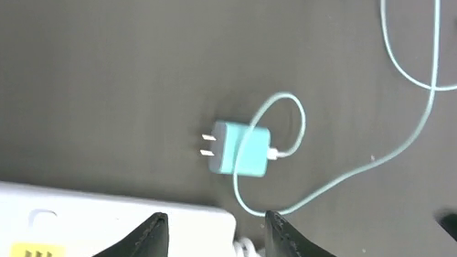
If the plug located at (225, 137) were pushed toward the left edge of the photo, would it get horizontally farther from the white power strip located at (4, 235)?
Answer: No.
From the camera's view, which side of the white power strip located at (4, 235) should I push, right or left, to slide it away from the plug located at (225, 137)?
Answer: Right.
